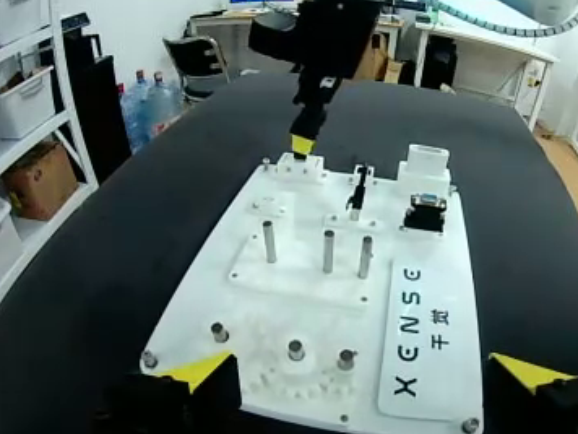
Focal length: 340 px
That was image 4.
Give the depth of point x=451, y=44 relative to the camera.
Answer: 98.9 inches
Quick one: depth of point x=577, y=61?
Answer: 83.2 inches
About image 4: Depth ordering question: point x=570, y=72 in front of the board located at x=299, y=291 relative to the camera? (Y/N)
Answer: N
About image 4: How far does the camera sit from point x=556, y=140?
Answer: 100.0 inches
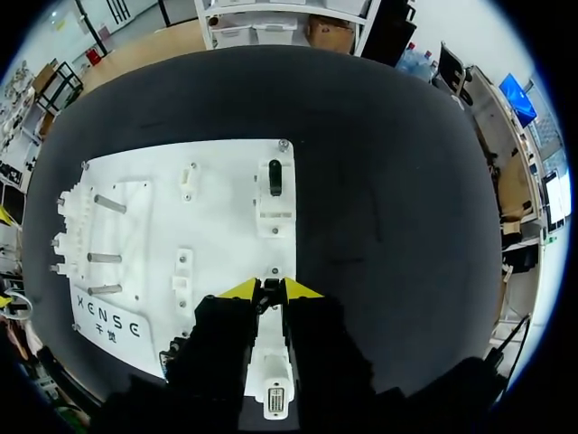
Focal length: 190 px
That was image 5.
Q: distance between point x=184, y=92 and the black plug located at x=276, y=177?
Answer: 8.1 inches
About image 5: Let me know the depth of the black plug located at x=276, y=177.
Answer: 4.6 inches
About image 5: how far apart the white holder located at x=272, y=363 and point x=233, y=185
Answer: 5.7 inches
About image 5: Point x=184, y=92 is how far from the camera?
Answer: 7.9 inches
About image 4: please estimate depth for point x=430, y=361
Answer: 8.4 inches
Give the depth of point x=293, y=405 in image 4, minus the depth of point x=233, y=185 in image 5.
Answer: 1.4 inches
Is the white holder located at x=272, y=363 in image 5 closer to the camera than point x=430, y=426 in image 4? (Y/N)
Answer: Y
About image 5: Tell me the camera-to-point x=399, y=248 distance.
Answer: 6.3 inches
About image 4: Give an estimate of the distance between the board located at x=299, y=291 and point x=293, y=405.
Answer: 3.8 inches
